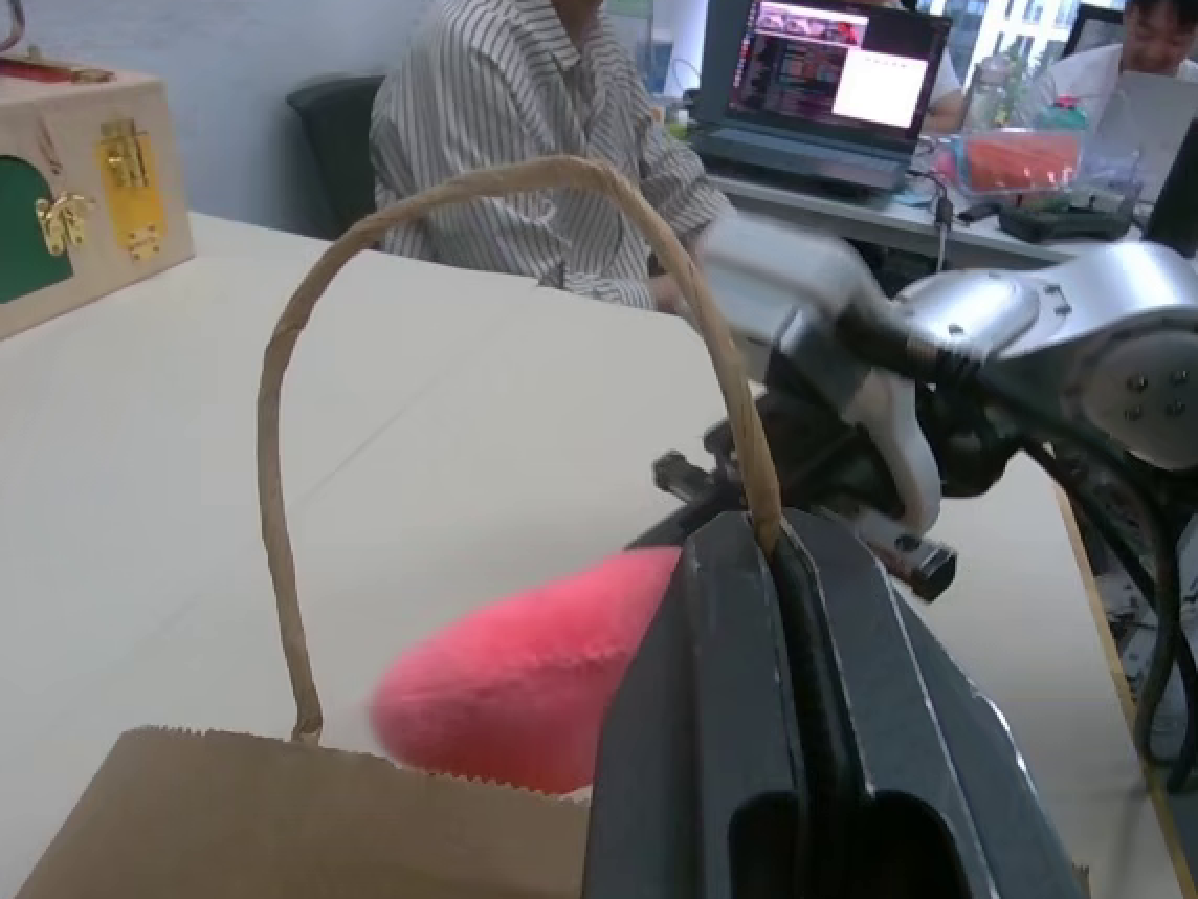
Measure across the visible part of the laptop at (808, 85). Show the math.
Real size ≈ 31.5 cm
Edges: (733, 68), (927, 112)
Apparent size = sqrt((927 - 733)^2 + (112 - 68)^2) = 199 px
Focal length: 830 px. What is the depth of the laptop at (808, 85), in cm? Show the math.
Depth = focal length * real size / apparent size = 830 * 31.5 / 199 = 131.4 cm
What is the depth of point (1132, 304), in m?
0.255
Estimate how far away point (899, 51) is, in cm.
120.4
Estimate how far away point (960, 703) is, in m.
0.065
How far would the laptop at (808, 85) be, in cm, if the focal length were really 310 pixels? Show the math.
Depth = focal length * real size / apparent size = 310 * 31.5 / 199 = 49.1 cm
